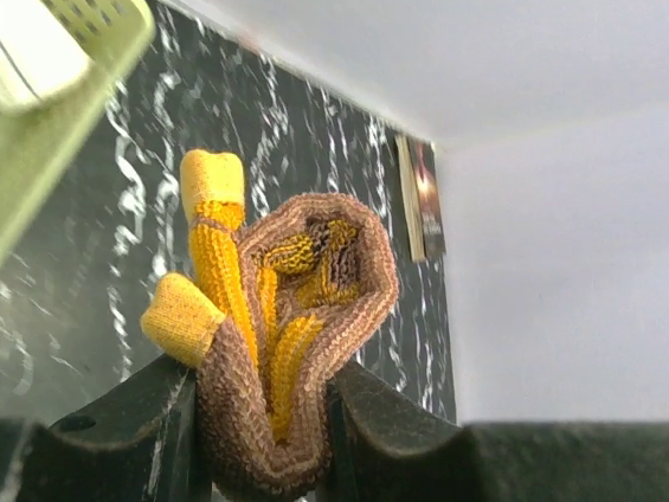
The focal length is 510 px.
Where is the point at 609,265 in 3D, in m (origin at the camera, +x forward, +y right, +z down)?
(0.915, 0.455, 0.025)

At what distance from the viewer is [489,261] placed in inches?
40.06

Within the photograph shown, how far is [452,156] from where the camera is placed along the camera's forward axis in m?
1.077

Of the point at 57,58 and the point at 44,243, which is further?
the point at 44,243

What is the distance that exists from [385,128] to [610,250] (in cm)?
43.2

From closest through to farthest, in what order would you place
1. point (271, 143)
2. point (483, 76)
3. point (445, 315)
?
point (271, 143)
point (483, 76)
point (445, 315)

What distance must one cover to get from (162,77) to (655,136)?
31.95 inches

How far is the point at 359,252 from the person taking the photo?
4.65 inches

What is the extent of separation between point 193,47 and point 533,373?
79.5 cm

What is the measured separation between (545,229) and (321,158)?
1.645ft

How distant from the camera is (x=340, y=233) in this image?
0.392 feet

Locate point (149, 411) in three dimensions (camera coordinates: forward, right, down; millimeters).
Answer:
(73, -27, 24)

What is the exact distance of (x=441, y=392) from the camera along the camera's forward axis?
927mm

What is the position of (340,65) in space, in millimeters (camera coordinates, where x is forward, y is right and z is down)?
(679, 6, -243)

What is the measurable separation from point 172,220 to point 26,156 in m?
0.161

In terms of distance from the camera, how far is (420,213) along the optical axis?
91.1 centimetres

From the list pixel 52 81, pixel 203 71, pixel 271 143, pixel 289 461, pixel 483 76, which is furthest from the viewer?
pixel 483 76

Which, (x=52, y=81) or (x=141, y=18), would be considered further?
(x=141, y=18)

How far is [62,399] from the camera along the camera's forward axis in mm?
338

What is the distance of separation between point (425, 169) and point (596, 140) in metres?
0.291

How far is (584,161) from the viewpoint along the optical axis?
0.951 metres

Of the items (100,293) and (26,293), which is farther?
(100,293)

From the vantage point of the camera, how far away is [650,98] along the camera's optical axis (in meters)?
0.887
